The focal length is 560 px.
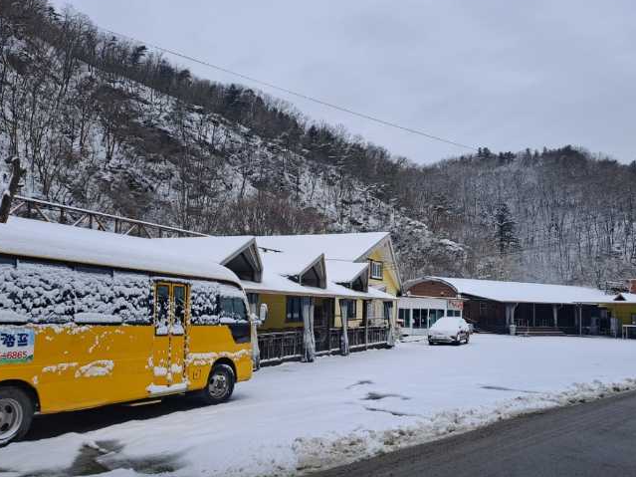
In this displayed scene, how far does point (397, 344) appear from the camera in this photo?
104 ft

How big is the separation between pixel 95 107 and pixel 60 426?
46704 mm

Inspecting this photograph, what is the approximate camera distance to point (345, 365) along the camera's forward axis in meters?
18.9

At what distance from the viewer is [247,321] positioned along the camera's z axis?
12.2 m

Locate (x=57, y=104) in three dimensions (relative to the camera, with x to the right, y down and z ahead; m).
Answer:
(-19.42, -9.99, 43.23)

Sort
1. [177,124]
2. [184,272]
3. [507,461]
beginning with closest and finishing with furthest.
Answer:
[507,461]
[184,272]
[177,124]

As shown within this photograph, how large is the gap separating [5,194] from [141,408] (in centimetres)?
454

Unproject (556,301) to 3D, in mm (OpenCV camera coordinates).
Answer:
(20514, 5388, 47031)

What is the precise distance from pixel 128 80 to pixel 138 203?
3124 centimetres

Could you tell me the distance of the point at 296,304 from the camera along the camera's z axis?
81.8ft

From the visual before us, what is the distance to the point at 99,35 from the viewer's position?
231ft

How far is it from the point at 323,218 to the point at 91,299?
208 feet

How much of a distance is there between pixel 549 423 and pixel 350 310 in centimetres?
2221

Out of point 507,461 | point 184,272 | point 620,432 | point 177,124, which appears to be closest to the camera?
point 507,461

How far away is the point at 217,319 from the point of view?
11.2 meters

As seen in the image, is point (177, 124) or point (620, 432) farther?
point (177, 124)

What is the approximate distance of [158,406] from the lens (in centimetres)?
1086

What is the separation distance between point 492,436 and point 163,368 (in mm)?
5562

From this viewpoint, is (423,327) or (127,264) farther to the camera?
(423,327)

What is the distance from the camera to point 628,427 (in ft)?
30.1

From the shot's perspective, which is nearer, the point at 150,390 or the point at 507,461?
the point at 507,461

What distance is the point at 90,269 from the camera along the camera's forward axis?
28.3ft

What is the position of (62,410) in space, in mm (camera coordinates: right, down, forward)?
(-3560, 2405, 7899)
